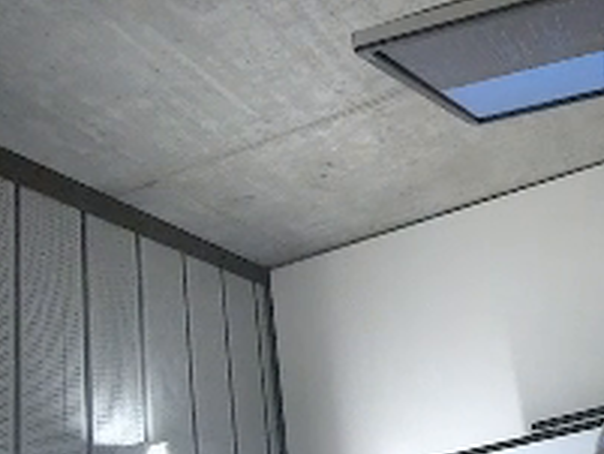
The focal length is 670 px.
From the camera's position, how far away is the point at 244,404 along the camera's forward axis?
2455 mm

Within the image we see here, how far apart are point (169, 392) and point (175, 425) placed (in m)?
0.09

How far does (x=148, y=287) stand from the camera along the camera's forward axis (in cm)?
226.0

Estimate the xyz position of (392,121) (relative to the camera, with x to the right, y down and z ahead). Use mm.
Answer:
(269, -276, 1956)

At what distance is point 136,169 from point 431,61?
1321 millimetres

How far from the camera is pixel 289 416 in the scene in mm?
2573

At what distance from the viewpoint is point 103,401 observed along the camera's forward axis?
197.9cm

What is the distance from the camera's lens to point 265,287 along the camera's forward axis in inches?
109.63

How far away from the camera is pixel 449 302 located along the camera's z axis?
2.39m

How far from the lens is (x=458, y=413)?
7.295 feet

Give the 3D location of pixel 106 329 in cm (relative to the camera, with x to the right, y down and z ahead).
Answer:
(-51.1, 27.3, 207.0)

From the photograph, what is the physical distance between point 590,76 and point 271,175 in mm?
1201

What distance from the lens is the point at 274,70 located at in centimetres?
174.8

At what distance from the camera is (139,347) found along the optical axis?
7.050ft

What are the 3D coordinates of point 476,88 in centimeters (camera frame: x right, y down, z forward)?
(29.9, -21.8, 113.0)
